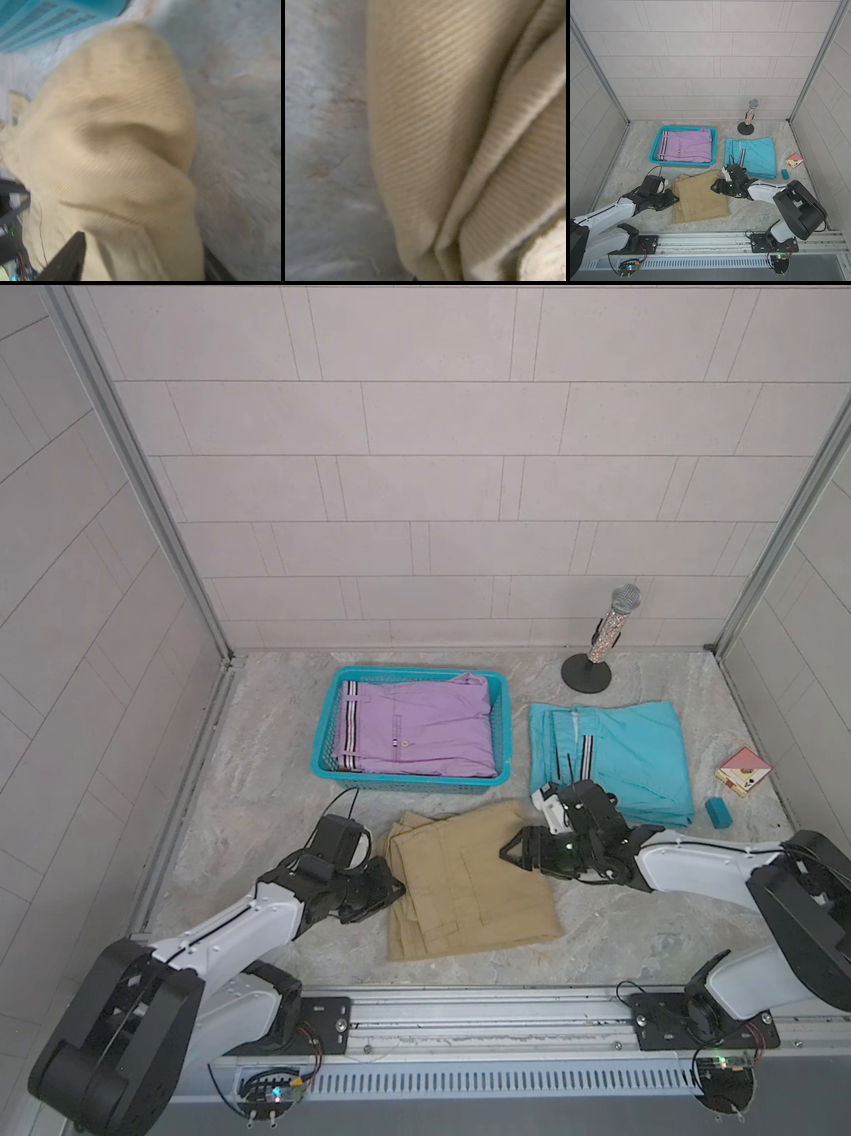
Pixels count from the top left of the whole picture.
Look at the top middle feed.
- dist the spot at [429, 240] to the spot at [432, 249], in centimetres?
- Roughly 0.4 centimetres.
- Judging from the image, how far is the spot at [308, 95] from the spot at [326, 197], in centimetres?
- That's roughly 2.4 centimetres.
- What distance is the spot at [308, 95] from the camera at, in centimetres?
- Estimated at 5.5 centimetres.
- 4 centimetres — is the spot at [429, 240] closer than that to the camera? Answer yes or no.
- no
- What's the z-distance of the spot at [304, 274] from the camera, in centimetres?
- Roughly 7.3 centimetres.
